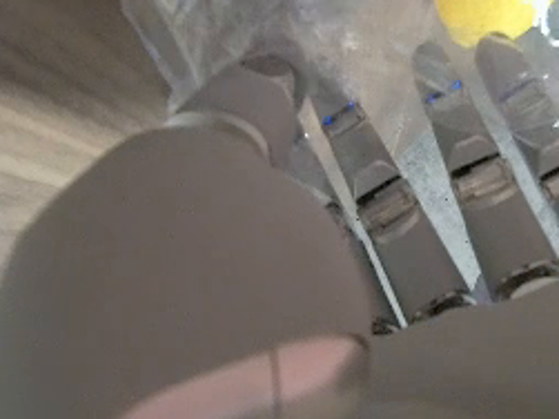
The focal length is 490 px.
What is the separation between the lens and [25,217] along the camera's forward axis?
0.453ft

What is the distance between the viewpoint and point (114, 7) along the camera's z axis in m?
0.105

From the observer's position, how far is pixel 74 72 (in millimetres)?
112

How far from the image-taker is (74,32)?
0.338 feet
